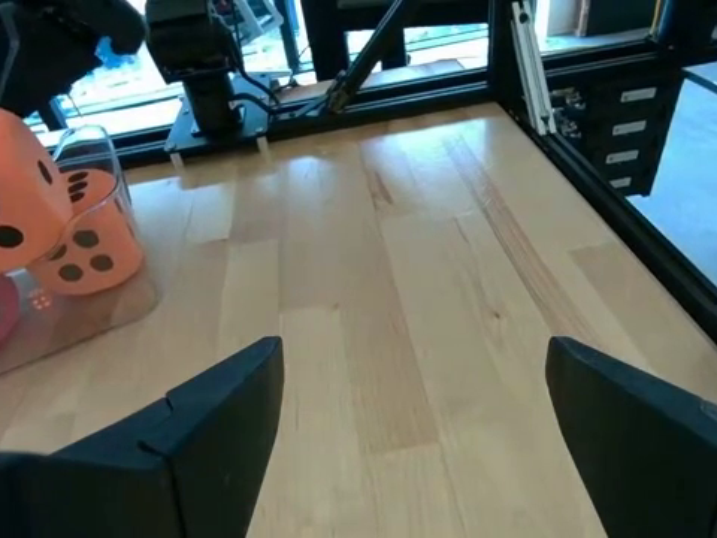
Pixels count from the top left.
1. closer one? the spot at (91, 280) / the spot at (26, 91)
spot at (26, 91)
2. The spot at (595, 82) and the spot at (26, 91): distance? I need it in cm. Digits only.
59.6
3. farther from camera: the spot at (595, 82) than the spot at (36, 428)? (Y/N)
Y
